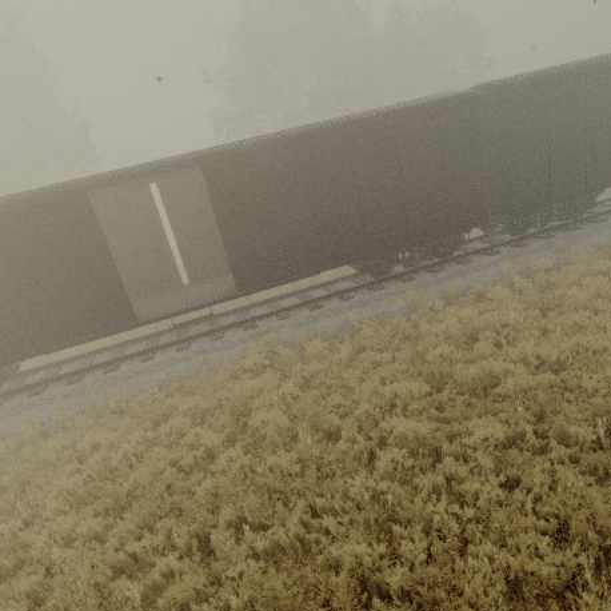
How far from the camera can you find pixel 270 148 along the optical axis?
1125 cm

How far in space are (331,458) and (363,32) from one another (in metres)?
34.7

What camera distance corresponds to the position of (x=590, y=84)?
13289 mm

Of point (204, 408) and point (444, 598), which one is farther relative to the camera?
point (204, 408)

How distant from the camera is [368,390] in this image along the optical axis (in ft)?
25.4

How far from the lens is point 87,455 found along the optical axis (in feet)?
27.6

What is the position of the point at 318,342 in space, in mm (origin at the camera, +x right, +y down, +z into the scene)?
(307, 945, 10597)

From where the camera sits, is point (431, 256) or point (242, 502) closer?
point (242, 502)

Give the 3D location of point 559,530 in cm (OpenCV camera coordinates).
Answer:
(304, 270, 495)

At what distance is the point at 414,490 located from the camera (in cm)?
573

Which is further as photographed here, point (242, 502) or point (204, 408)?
point (204, 408)

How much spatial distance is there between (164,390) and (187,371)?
0.93 meters

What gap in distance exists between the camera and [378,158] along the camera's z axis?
39.6ft

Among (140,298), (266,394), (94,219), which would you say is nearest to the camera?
(266,394)

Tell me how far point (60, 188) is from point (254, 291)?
5.22 metres

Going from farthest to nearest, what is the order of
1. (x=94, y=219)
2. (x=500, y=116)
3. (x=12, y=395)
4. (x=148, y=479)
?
(x=500, y=116), (x=12, y=395), (x=94, y=219), (x=148, y=479)

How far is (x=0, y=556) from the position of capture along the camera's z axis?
6.14 m

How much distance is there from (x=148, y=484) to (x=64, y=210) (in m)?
7.00

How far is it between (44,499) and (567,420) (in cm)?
857

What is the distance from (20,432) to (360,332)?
8652mm

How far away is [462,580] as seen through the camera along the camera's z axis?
4.21 metres

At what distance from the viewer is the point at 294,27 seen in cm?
2895

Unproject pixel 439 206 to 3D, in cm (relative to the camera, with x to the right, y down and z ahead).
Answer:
(392, -286, 1289)
